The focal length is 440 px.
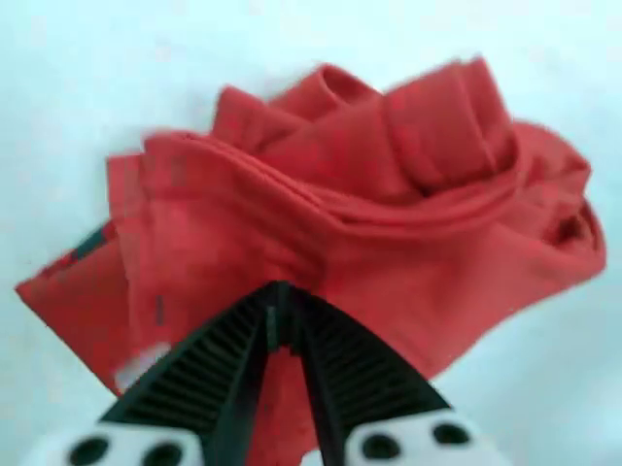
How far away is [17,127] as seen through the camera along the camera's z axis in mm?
151

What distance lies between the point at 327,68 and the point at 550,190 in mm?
76

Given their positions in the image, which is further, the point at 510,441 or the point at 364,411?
the point at 510,441

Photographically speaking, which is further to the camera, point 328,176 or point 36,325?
point 36,325

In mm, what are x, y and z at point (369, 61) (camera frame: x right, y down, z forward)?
(19, -56, 144)

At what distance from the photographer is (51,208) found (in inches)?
6.27

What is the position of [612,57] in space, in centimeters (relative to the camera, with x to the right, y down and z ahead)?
(9.9, -5.8, 14.4)

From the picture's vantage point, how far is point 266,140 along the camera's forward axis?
0.430 feet

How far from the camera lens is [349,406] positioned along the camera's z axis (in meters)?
0.084

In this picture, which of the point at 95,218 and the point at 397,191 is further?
the point at 95,218

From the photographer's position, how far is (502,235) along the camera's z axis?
0.129m

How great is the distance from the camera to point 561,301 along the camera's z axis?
171 mm

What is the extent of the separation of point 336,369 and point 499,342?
109 mm

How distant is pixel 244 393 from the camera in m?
0.095

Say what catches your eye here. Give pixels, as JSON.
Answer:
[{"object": "crumpled red shirt", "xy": [389, 194]}]

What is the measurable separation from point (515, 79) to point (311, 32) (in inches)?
2.71

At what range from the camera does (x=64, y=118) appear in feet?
0.493

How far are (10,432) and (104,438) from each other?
16.1cm
